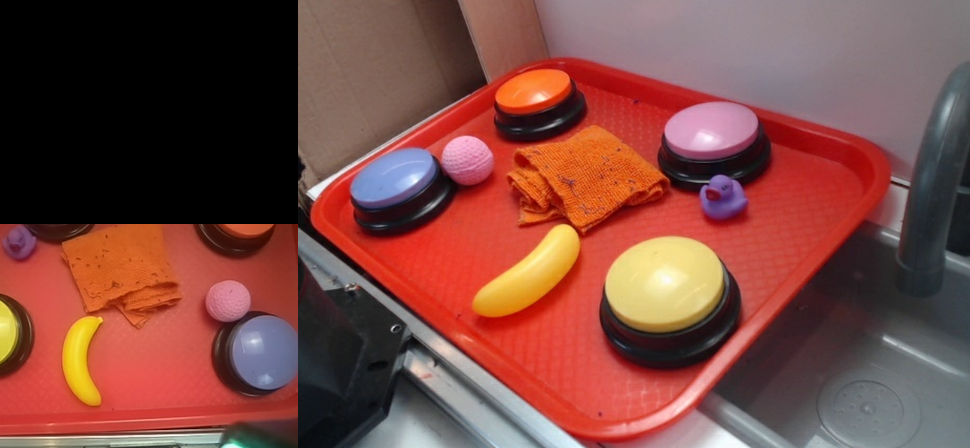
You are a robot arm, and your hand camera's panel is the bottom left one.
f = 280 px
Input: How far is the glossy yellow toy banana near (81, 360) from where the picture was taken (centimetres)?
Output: 26.5 cm
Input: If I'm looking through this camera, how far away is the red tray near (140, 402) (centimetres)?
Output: 28.0 cm
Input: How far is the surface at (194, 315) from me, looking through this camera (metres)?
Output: 0.300 m
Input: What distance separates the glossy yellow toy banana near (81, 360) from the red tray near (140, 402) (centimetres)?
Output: 7.2 cm
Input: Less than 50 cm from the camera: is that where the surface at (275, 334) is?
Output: yep
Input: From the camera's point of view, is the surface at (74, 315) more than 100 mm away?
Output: yep
